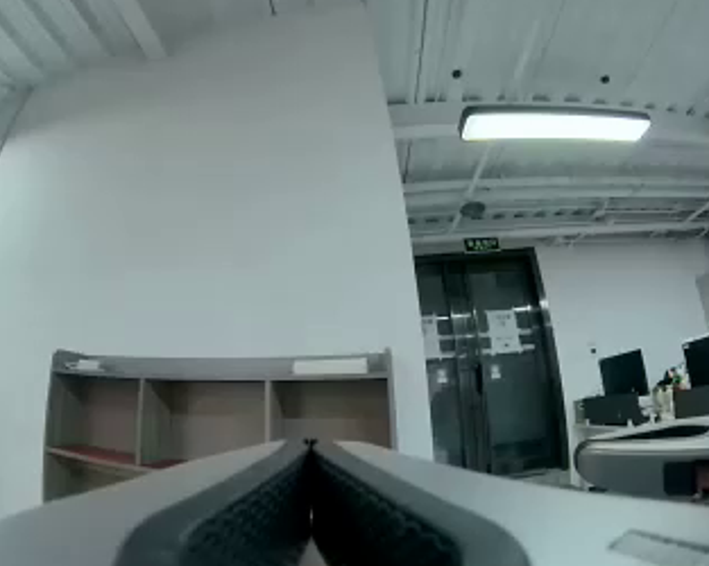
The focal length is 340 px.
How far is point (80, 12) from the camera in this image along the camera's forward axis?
1.060 meters

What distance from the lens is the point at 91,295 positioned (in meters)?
0.884

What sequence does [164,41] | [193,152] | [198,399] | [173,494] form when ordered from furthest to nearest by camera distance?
[164,41]
[193,152]
[198,399]
[173,494]

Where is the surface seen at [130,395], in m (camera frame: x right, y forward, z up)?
(-0.585, 0.763, -0.306)

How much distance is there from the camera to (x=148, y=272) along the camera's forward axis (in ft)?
2.961

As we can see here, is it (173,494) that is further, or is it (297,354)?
(297,354)

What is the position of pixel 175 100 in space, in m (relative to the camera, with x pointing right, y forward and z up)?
(-0.713, 1.160, 0.749)

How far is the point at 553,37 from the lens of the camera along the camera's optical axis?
1586 millimetres

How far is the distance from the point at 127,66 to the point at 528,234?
12.054 ft

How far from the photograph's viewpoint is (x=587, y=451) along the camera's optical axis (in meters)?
0.186

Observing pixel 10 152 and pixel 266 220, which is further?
pixel 10 152

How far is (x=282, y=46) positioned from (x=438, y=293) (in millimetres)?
3033

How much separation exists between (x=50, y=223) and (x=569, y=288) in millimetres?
4402

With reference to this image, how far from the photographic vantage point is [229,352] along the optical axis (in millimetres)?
821

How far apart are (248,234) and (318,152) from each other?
0.345 meters

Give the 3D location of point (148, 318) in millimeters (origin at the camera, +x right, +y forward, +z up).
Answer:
(-580, 856, -105)

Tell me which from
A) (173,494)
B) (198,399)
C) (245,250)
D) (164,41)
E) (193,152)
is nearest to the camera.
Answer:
(173,494)

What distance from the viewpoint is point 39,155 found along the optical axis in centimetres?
113.0

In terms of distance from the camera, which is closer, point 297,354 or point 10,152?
point 297,354

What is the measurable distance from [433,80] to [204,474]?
223.8 cm

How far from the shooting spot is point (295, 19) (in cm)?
131.5

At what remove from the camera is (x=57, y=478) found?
2.026 feet

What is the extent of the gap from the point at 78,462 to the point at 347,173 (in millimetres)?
1150
